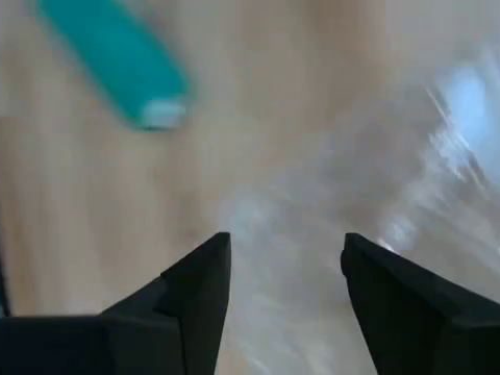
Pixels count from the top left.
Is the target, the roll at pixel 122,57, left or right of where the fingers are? left
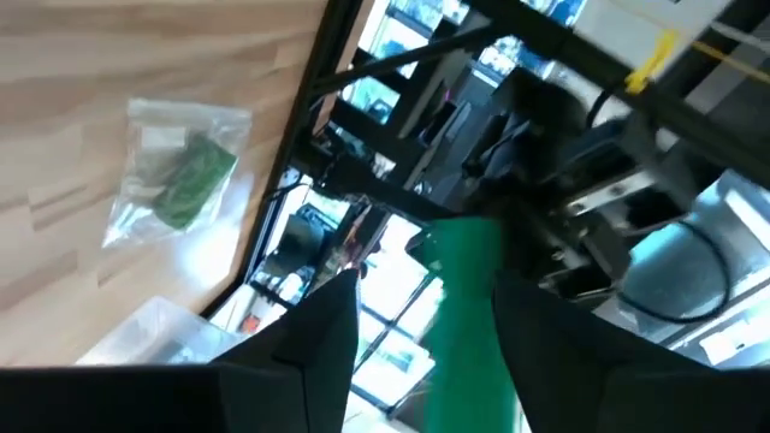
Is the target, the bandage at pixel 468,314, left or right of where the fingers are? right
